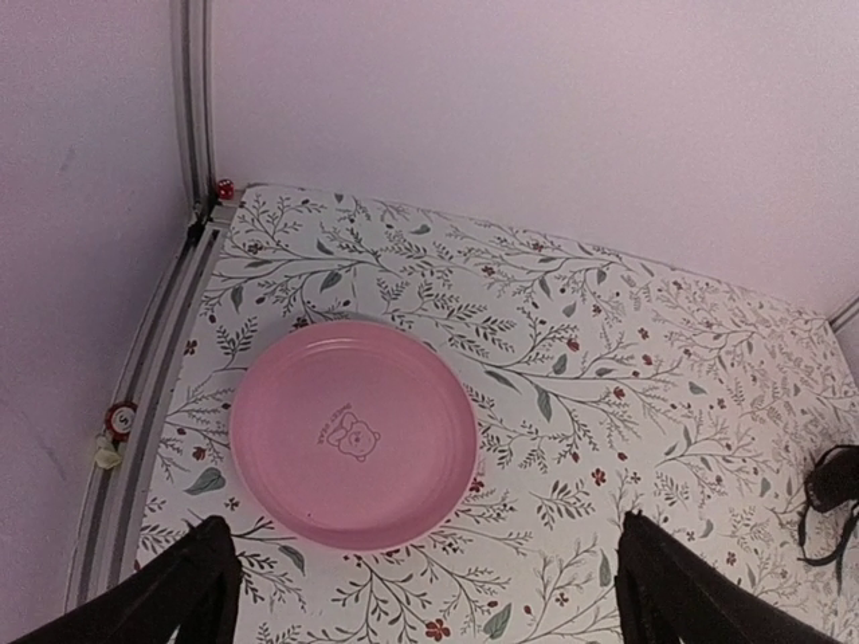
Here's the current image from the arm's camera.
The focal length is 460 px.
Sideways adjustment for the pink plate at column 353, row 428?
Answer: Approximately 6.0 cm left.
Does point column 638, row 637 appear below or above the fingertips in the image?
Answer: In the image, point column 638, row 637 is below the fingertips.
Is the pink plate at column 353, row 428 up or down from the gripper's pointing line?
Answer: Shift down.
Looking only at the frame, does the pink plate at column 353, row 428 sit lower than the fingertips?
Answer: No.
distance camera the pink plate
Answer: That's 36.6 cm.
